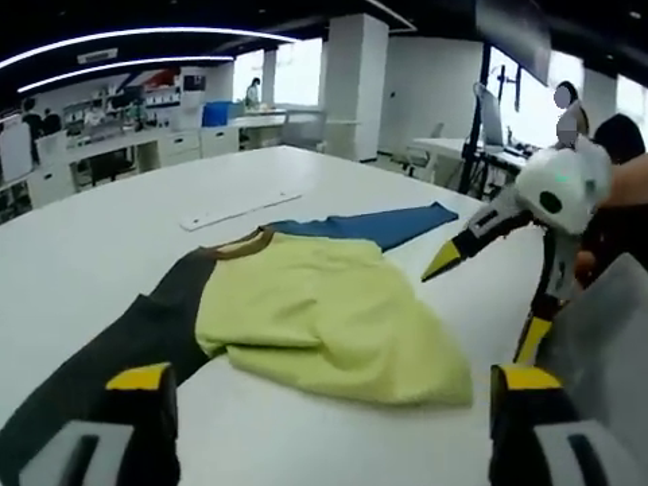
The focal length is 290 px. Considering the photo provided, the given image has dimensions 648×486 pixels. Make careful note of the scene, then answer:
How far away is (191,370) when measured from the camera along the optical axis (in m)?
0.239

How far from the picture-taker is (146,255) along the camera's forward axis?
1.368 ft

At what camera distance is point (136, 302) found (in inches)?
12.03

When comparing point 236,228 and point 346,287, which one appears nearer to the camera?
point 346,287

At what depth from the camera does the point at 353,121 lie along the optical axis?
3.951 m

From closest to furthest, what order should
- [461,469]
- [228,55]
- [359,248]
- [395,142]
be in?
[461,469] → [359,248] → [395,142] → [228,55]

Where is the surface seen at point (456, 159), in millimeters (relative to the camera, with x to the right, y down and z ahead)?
(1205, -773, 2332)

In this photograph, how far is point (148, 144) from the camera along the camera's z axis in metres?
2.094

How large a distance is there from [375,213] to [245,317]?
40.5 centimetres

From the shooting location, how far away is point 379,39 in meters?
3.917

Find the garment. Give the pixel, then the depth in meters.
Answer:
(318, 318), 0.304 meters

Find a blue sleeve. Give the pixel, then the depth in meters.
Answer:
(365, 224), 0.567 meters

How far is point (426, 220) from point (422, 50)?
18.075ft

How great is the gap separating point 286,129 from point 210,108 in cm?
82.9

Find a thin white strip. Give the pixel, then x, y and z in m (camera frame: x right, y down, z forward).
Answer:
(240,209), at (-0.183, -0.074, 0.603)

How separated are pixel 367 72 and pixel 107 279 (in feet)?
15.612

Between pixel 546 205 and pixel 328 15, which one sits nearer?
pixel 546 205

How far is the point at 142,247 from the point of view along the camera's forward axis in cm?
43.9

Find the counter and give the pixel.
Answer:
(62,264)

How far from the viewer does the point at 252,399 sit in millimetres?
222

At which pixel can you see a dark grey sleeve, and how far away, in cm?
[103,365], 21.4 cm

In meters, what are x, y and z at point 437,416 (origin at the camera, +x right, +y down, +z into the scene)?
(0.103, 0.159, 0.210)
